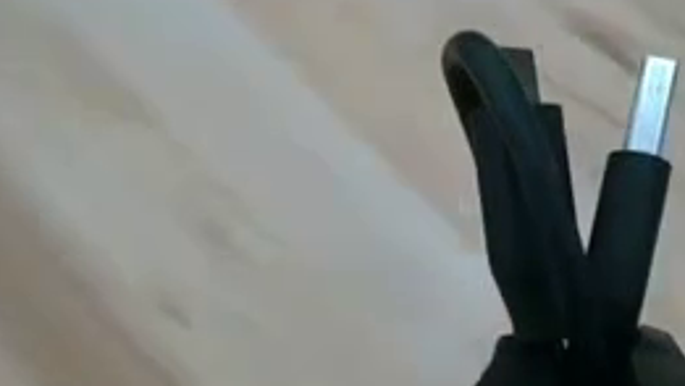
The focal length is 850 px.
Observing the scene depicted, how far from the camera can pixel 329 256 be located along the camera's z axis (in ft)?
0.964

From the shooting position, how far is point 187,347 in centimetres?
29.3

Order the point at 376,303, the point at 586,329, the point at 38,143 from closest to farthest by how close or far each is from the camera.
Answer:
the point at 586,329 < the point at 376,303 < the point at 38,143

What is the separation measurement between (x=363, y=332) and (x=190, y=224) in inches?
2.97

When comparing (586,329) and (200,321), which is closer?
(586,329)

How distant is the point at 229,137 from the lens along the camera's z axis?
320mm

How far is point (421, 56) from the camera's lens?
316 mm

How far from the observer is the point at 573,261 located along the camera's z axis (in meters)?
0.097

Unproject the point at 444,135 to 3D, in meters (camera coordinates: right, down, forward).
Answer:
(0.037, -0.020, 0.302)

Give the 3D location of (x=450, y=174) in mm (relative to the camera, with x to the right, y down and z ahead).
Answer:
(38, -6, 295)

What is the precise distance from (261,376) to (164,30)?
145mm

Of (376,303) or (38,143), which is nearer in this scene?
(376,303)

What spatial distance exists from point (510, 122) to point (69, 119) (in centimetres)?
26.7

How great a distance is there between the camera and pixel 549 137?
104 millimetres

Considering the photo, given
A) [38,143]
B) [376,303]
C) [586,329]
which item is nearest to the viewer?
[586,329]

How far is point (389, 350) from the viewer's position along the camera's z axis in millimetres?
277

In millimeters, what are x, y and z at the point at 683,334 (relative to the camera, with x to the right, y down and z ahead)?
(109, 45, 256)

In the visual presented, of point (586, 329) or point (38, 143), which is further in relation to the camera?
point (38, 143)

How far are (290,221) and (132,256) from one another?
2.26 inches

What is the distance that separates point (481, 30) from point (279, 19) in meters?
0.079

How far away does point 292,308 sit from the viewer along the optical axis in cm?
28.9

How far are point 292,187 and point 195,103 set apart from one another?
0.053m

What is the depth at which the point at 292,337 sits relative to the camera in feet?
0.938
